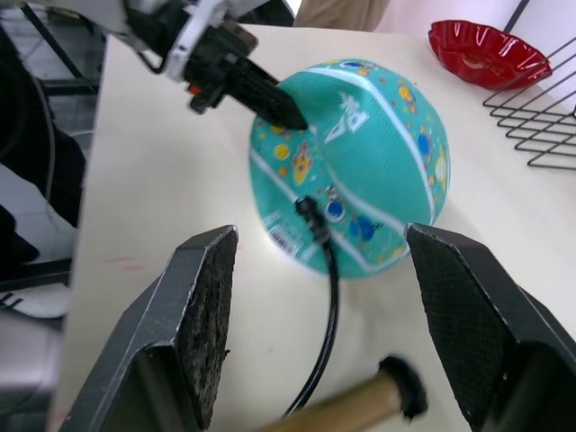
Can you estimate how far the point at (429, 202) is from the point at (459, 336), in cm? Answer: 18.2cm
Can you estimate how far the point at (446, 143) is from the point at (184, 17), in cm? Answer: 21.9cm
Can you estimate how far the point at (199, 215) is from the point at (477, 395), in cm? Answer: 31.0cm
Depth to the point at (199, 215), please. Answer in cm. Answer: 35.0cm
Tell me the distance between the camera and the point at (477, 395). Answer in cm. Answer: 6.7cm
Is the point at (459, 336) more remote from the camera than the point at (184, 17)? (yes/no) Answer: no
